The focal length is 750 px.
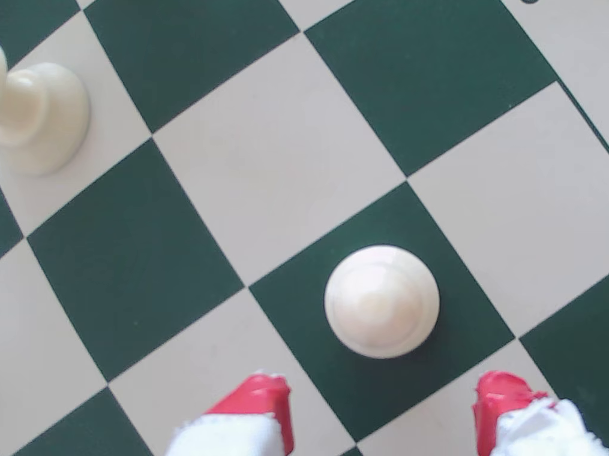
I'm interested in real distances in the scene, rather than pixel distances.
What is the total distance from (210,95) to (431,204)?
49mm

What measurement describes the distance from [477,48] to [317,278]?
0.179 ft

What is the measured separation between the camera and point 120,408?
0.468 ft

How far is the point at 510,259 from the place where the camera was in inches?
5.30

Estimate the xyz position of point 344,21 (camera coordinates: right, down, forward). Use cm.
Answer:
(0.7, -4.1, 14.3)

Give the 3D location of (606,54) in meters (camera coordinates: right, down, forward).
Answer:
(0.059, -0.035, 0.135)

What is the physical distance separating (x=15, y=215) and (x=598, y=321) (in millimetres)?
123

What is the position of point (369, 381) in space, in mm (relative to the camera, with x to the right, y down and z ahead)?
(12, 29, 136)

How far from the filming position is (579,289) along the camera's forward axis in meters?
0.132

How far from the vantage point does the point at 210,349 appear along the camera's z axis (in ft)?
0.462

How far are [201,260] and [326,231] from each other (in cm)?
2.5

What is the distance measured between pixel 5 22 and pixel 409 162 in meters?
0.102

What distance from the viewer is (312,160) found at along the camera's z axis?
14.1cm

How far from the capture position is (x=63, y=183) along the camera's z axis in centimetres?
14.8

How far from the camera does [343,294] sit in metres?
0.126

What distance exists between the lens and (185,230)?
143 millimetres

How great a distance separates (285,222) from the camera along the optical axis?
14.1 centimetres

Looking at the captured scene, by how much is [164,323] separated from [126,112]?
4.4cm
